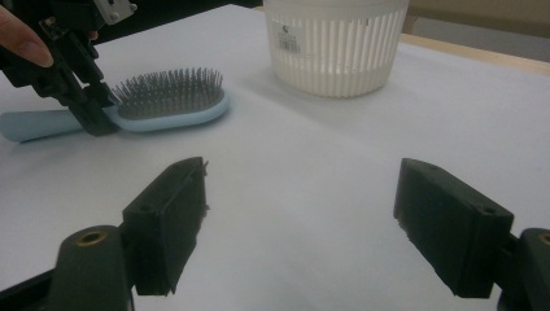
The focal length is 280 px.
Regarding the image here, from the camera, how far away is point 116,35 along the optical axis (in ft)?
1.813

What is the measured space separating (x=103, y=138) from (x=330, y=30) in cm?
24.4

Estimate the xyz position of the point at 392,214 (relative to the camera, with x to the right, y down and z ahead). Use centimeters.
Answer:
(8.2, 4.1, 19.5)

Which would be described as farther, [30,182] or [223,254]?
[30,182]

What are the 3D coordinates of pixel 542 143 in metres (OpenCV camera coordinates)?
(0.230, -0.010, 0.240)

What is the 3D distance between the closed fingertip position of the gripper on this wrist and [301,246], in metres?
0.087

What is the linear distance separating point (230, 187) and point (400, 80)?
0.791 feet

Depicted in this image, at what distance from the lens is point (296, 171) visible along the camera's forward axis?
0.758 ft

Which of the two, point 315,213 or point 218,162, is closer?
point 315,213

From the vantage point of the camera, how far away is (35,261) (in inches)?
7.19

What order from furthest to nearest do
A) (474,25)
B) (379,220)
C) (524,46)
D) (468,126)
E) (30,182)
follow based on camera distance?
1. (474,25)
2. (524,46)
3. (468,126)
4. (30,182)
5. (379,220)

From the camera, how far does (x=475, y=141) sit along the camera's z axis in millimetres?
246

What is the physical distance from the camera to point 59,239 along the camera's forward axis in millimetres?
195

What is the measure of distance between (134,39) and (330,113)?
385 mm

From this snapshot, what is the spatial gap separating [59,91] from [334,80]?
250 mm

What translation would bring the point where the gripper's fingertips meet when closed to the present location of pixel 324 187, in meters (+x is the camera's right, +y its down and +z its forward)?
(0.030, 0.018, 0.105)

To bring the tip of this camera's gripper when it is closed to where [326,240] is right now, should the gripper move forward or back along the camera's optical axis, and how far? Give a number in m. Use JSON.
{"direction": "forward", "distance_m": 0.071}

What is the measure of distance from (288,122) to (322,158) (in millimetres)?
61

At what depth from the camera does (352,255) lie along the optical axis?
0.573ft

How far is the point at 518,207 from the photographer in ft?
0.637

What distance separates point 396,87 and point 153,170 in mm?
272

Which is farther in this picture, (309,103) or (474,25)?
(474,25)

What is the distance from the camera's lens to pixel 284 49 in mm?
302

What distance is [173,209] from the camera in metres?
0.071

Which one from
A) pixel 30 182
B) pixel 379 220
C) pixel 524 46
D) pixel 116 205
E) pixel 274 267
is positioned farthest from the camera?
pixel 524 46

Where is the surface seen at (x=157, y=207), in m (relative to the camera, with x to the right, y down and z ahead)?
(-0.028, 0.012, 0.066)

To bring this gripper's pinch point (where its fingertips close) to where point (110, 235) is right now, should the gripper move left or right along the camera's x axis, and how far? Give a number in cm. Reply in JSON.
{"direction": "left", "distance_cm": 4.5}
